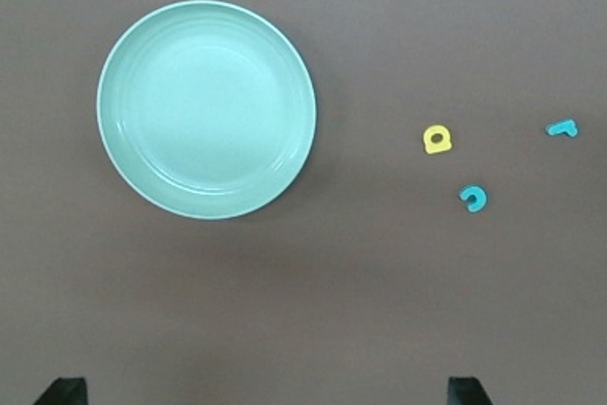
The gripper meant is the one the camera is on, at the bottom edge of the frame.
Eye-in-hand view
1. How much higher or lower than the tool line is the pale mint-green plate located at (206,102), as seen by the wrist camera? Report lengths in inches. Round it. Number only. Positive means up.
3
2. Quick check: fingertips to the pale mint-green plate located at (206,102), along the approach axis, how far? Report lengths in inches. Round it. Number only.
16
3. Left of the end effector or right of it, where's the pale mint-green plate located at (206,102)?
left
